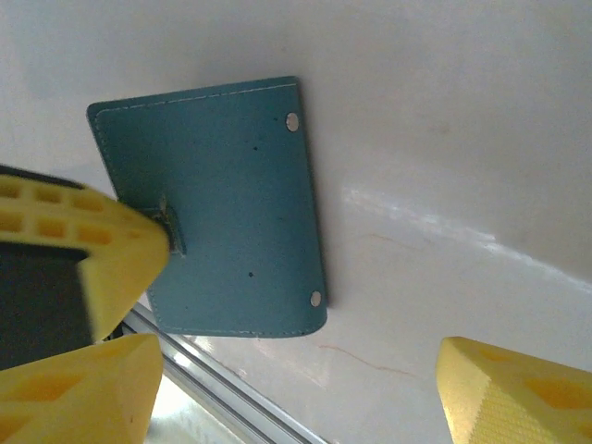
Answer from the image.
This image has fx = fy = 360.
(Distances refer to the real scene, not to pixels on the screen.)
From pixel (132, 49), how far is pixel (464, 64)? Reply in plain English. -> Just about 0.162 meters.
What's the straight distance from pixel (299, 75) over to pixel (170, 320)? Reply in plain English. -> Somewhere around 0.121 meters.
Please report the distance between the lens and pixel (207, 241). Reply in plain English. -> Roughly 0.147 meters from the viewpoint.
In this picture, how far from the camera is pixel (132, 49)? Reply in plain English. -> Approximately 0.185 meters.
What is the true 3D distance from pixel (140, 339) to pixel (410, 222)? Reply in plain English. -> Somewhere around 0.093 meters.
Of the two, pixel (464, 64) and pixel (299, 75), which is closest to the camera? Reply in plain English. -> Pixel (464, 64) is nearer.
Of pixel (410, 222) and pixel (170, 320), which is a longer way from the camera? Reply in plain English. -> Pixel (170, 320) is more distant.
